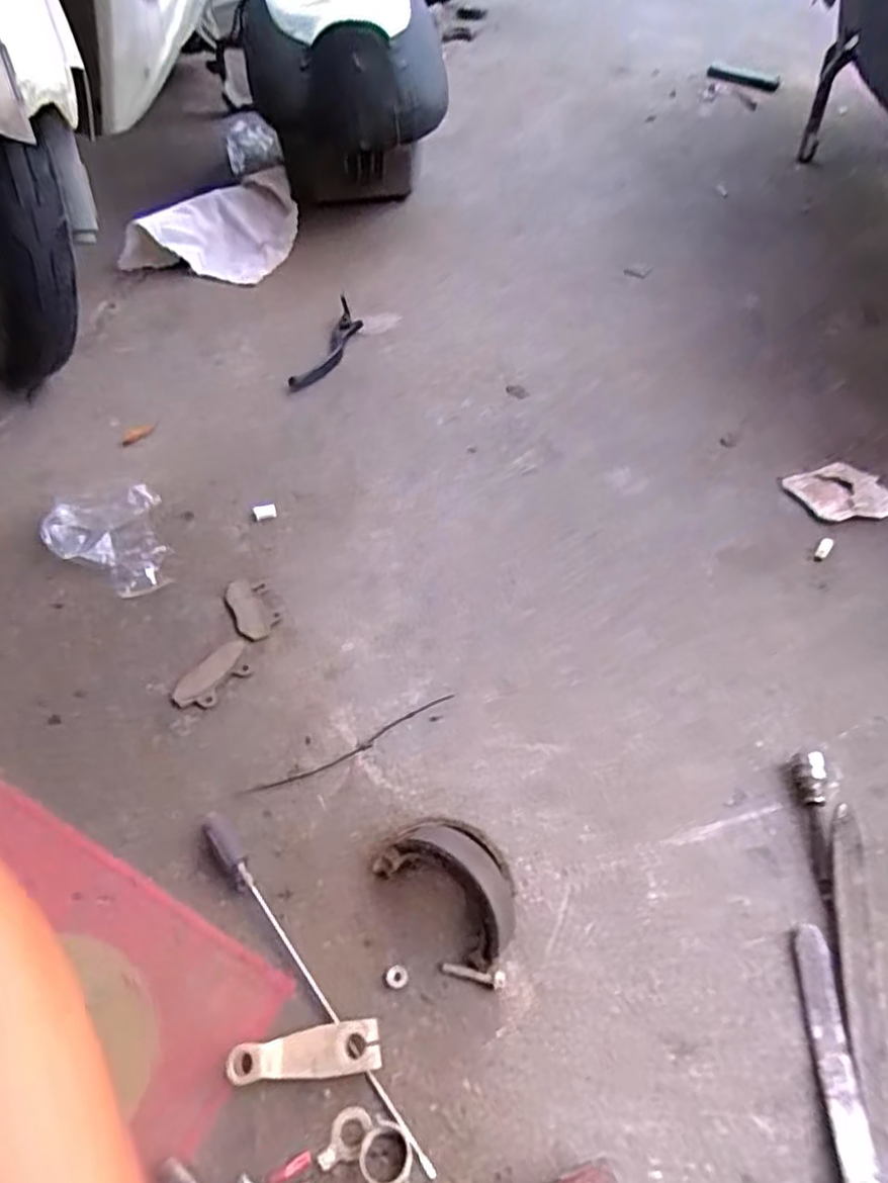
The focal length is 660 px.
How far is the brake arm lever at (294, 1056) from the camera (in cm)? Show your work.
Endpoints: (225, 1067), (381, 1045)
True size ≈ 9.3 cm
Size in pixels = √((381 − 225)² + (1067 − 1045)²) = 158 px
Depth = focal length × true size / size in pixels = 660 × 9.3 / 158 = 38.8 cm
